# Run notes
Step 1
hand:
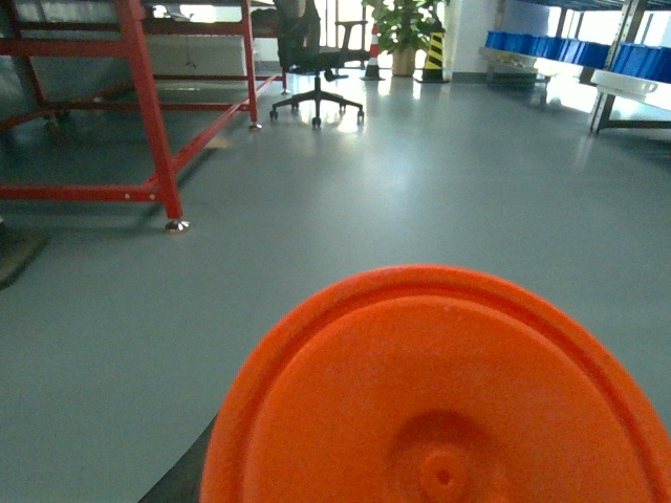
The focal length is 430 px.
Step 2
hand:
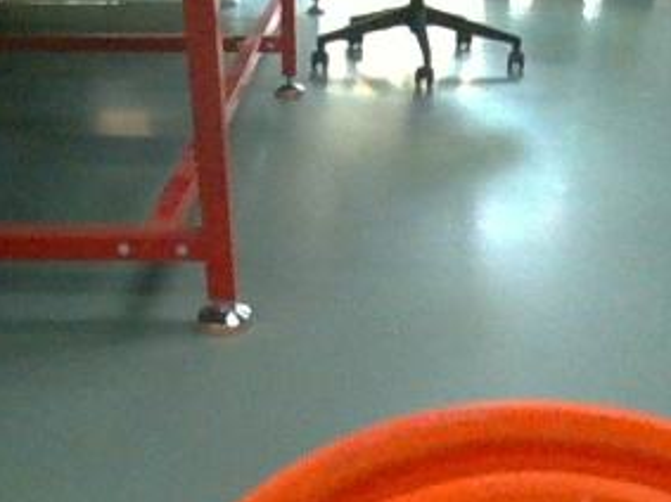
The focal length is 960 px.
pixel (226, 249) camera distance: 4.5 ft
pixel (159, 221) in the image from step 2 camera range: 4.7 ft
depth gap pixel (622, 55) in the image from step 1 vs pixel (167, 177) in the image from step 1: 3.1 ft
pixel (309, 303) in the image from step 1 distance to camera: 0.3 ft
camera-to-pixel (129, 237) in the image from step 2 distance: 4.5 ft
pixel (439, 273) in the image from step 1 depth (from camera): 0.3 ft
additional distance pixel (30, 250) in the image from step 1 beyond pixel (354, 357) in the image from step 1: 3.9 ft
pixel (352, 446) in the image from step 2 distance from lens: 0.3 ft
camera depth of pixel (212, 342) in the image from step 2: 4.6 ft
